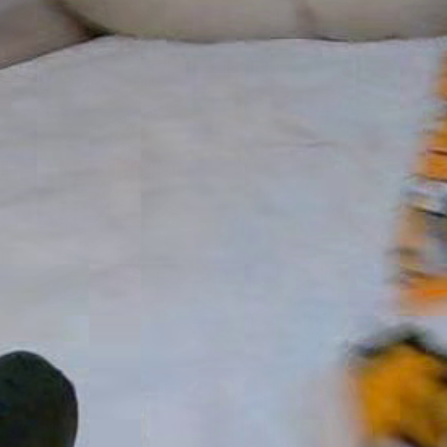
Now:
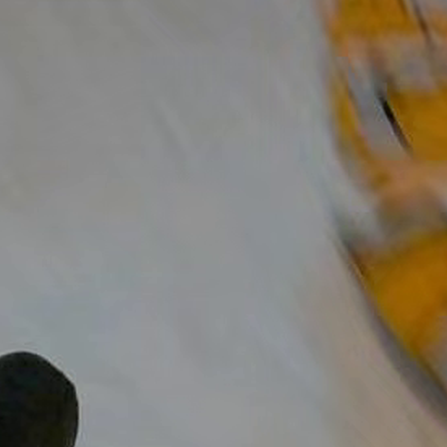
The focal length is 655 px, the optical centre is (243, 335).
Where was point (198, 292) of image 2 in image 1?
[219, 401]
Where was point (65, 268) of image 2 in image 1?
[115, 366]
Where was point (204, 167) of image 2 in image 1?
[265, 286]
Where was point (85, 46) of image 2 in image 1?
[202, 169]
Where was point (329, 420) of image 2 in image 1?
out of view
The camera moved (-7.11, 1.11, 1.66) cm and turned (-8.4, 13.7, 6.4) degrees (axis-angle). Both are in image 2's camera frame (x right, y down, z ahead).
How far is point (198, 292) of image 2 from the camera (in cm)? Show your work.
Same point in image 1: (219, 401)
Lens distortion: small
With the camera's turn undone = (219, 401) rotated by (8.4, -13.7, -6.4) degrees = (61, 316)
Parallax in x = 61 − 198 = -137 px
Pixels from centre = 61 − 243 = -182 px
Depth = (focal length × move right − pixels from centre × move ahead) / parallax = (655 × (-7.11) − (-182) × 1.66) / (-137) = (-4657.05 − (-302.12)) / (-137) = -4354.93 / (-137) = 31.8 cm
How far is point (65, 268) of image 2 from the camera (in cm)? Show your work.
Same point in image 1: (115, 366)
Lens distortion: small
With the camera's turn undone = (115, 366) rotated by (8.4, -13.7, -6.4) degrees = (-60, 293)
Parallax in x = -60 − 65 = -125 px
Pixels from centre = -60 − 243 = -303 px
Depth = (focal length × move right − pixels from centre × move ahead) / parallax = (655 × (-7.11) − (-303) × 1.66) / (-125) = (-4657.05 − (-502.98)) / (-125) = -4154.07 / (-125) = 33.2 cm
